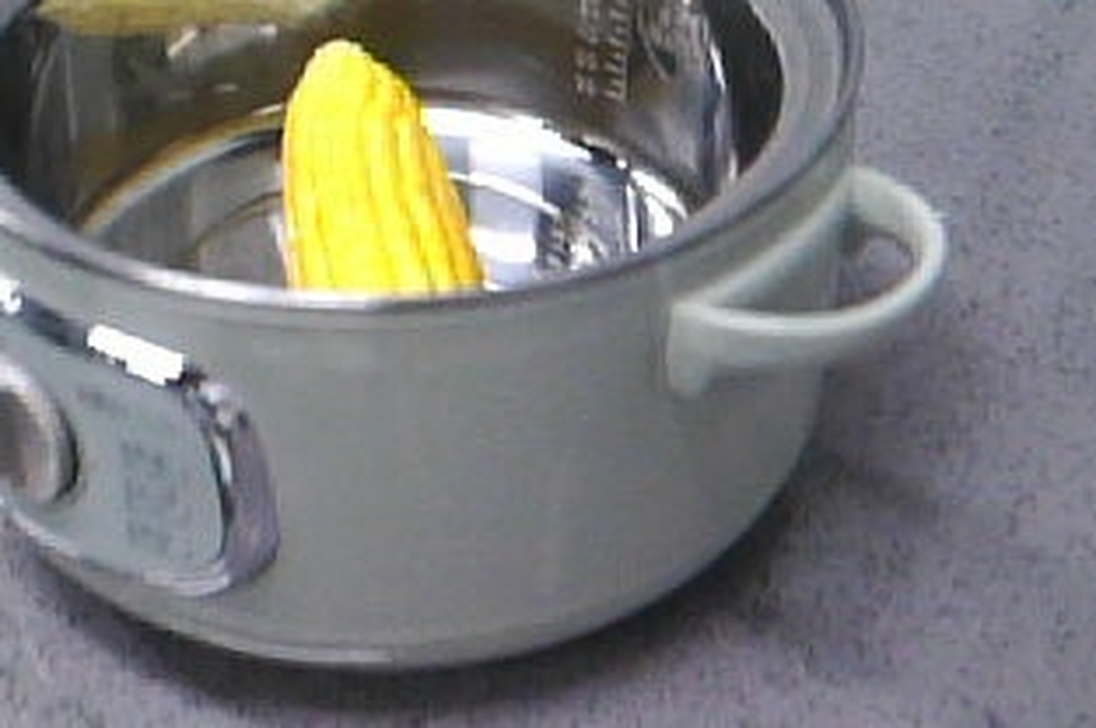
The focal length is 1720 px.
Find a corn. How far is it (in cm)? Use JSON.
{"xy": [376, 222], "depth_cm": 44.0}
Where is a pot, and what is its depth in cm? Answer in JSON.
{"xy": [299, 477], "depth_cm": 37.6}
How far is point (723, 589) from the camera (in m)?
0.473
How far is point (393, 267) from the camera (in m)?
0.427
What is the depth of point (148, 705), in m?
0.446
